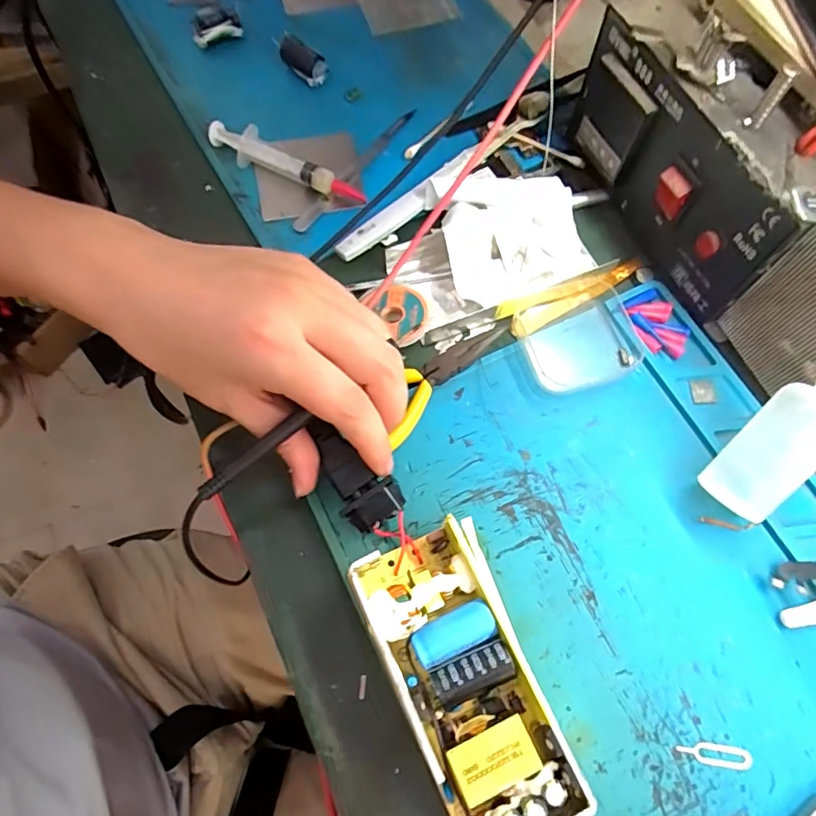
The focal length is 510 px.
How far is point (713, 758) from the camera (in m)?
0.226
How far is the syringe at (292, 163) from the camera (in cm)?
32.6
